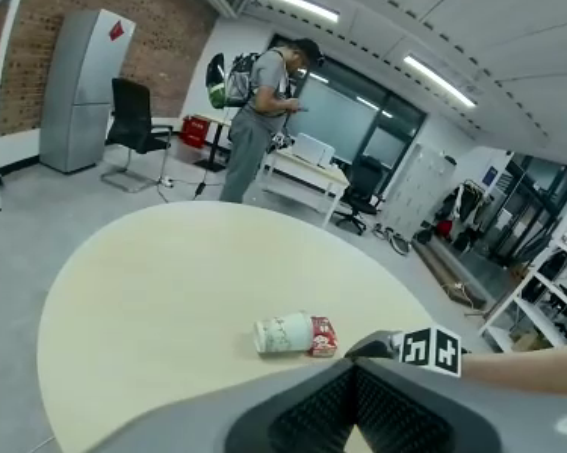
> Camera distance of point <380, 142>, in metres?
4.500
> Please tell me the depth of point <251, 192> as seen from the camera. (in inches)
129.2
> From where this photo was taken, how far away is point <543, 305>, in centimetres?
145.8
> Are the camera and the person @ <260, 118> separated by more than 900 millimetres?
yes
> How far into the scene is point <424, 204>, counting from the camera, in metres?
4.080
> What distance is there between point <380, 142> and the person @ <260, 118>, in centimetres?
375.2
